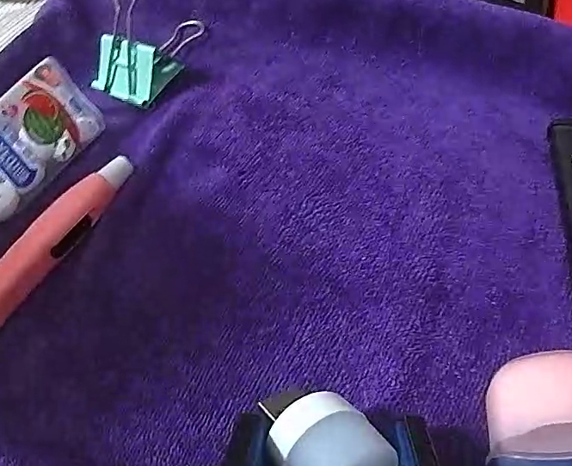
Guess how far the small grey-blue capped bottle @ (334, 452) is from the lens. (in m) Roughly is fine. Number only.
0.10
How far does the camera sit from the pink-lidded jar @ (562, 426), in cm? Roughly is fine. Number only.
10
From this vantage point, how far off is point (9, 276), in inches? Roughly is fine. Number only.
6
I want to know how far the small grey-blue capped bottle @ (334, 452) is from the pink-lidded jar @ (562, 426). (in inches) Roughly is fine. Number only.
2
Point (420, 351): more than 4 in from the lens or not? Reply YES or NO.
YES
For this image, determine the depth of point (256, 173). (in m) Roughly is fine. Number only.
0.18
